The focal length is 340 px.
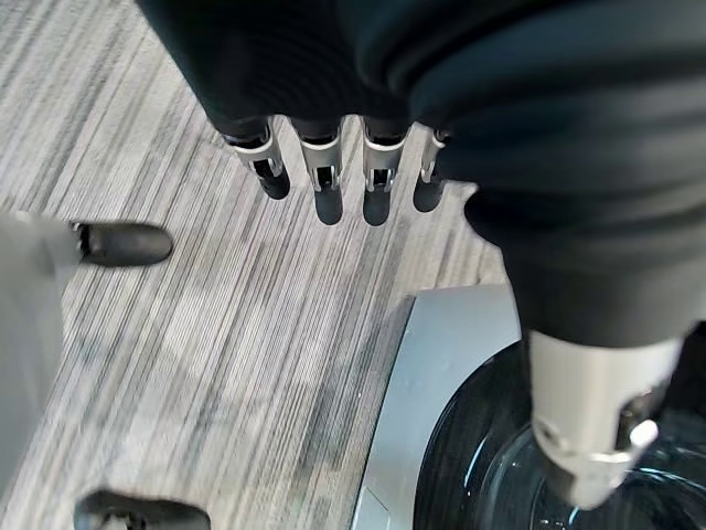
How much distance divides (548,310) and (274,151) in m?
0.114

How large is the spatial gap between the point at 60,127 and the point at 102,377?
34.9 centimetres

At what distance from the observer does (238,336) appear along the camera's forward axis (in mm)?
556

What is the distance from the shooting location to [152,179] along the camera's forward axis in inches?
20.26

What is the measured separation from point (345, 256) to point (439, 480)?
1.238 feet

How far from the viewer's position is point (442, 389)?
52.5cm

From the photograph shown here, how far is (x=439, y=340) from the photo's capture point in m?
0.576

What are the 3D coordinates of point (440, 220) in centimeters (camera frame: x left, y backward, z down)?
(-16.7, -71.6, -13.4)

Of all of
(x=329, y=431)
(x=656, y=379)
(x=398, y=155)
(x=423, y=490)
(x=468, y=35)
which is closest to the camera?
(x=468, y=35)

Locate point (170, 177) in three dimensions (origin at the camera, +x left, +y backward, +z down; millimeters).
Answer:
(286, -523, -162)

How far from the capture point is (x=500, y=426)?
0.410 m

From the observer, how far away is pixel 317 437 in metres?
0.600

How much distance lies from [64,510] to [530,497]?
59.9cm

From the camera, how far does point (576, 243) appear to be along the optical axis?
0.181ft

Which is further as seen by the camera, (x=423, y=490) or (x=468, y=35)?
(x=423, y=490)

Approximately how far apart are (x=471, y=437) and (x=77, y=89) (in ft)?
2.322

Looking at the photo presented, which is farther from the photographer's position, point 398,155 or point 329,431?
point 329,431

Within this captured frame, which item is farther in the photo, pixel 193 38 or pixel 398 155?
pixel 398 155

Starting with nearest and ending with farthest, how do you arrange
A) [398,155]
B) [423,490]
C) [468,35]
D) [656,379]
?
[468,35], [656,379], [398,155], [423,490]

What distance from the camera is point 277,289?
581 millimetres

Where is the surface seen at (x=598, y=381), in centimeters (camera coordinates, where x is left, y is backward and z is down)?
(-4.8, -6.9, 1.9)

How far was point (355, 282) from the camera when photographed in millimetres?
635

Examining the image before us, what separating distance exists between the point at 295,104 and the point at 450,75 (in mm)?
37
